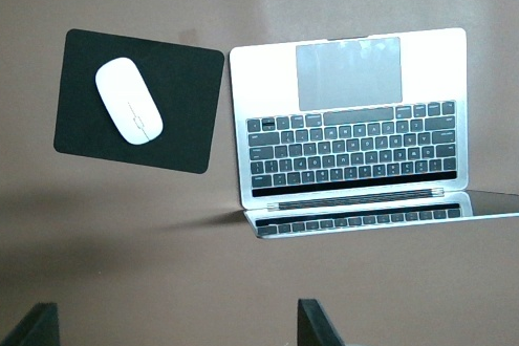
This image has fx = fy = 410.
How far across, left or right, is the silver-grey laptop @ 348,68 from the jaws? Answer: right by 19.2 centimeters
Compute the up-down displacement of the silver-grey laptop @ 348,68 from the gripper's pointing axis in the gripper's frame. Answer: up by 14.3 centimeters
If the hand keeps moving straight where it points, how far until the fingertips are level with the silver-grey laptop @ 348,68? Answer: about 36.8 centimeters
